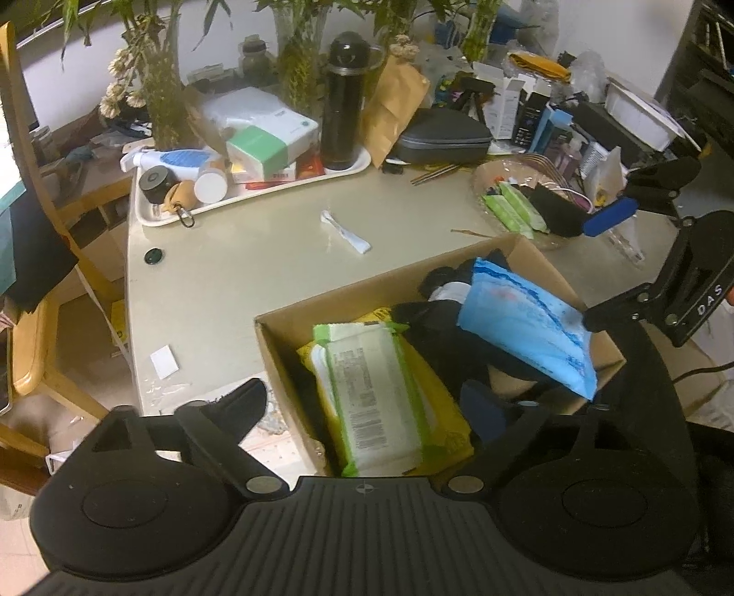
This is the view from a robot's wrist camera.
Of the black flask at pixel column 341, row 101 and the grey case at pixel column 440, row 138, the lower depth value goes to the black flask.
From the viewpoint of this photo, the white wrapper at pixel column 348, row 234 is 19.2 inches away.
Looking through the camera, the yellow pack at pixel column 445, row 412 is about 8.5 inches away.
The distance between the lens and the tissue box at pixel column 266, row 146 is 18.3 inches.
